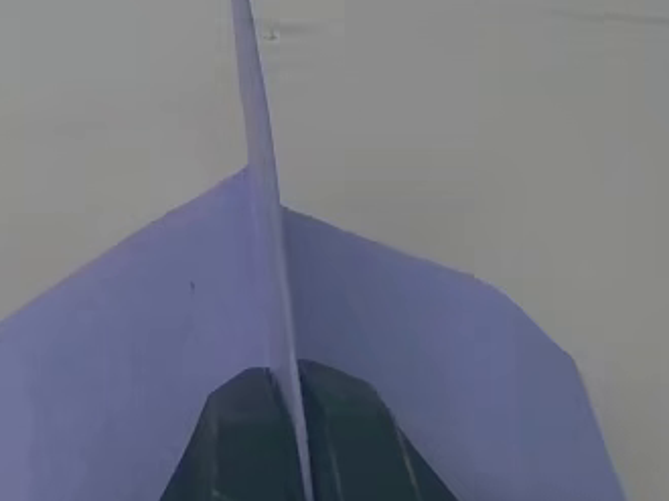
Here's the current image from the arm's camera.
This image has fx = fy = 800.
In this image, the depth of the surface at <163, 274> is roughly 5.1 inches.
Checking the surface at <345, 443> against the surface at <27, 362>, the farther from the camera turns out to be the surface at <27, 362>.
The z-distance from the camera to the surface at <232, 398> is 3.2 inches.
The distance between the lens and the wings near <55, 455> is 4.1 inches.
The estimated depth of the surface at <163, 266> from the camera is 5.2 inches.
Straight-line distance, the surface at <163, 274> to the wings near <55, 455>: 1.5 inches.
